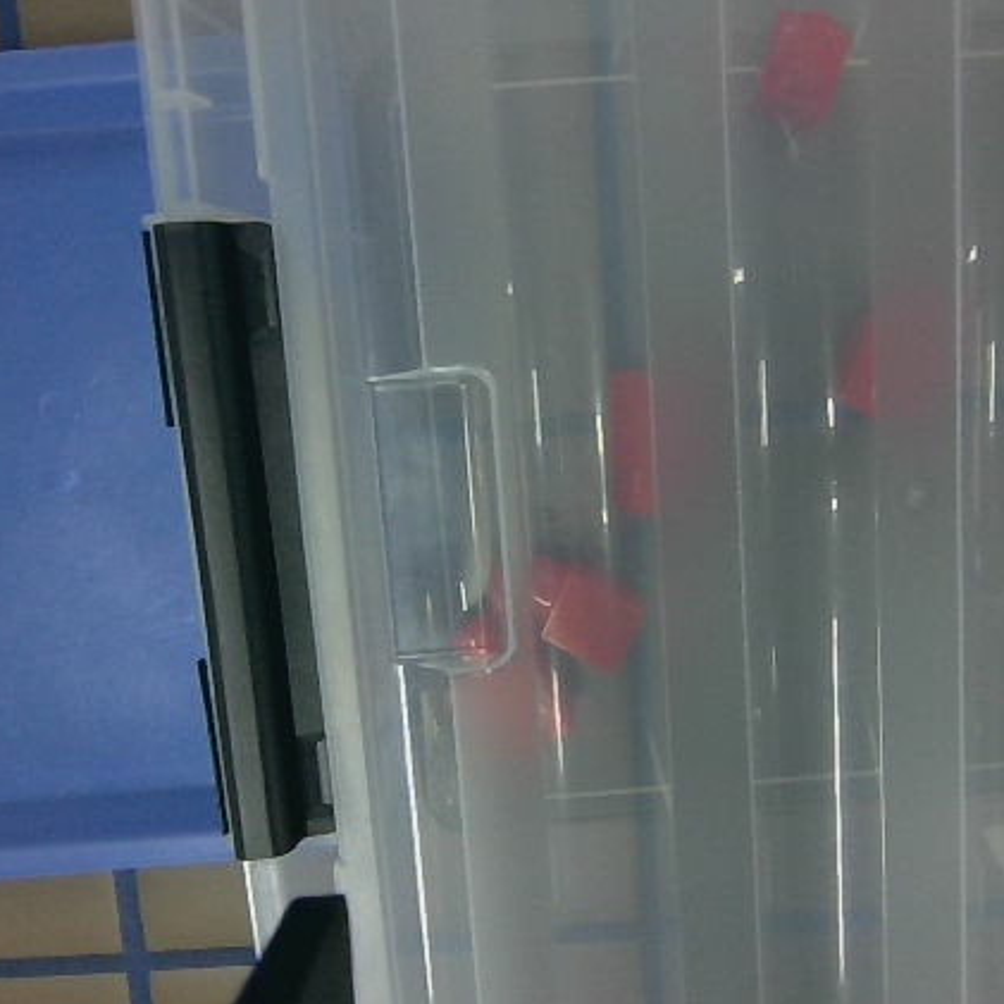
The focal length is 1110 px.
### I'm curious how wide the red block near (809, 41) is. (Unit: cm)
Maybe 2.8 centimetres.

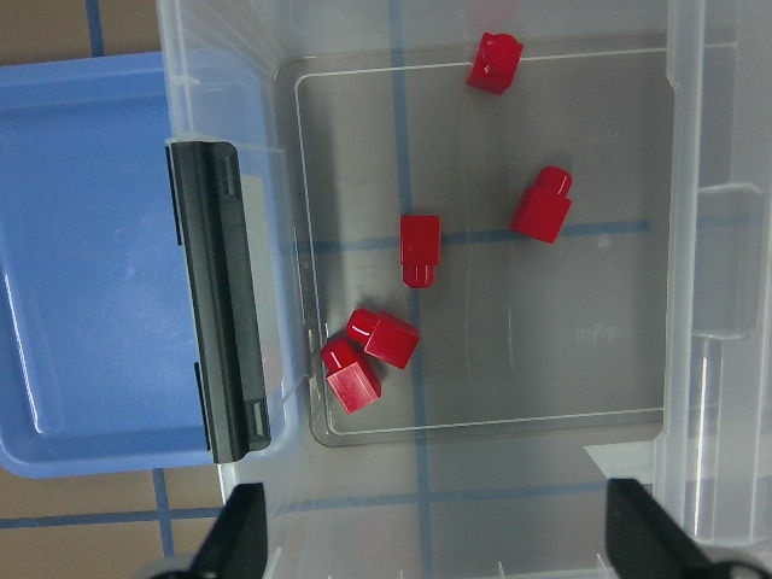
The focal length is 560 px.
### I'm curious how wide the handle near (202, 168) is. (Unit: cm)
Maybe 3.2 centimetres.

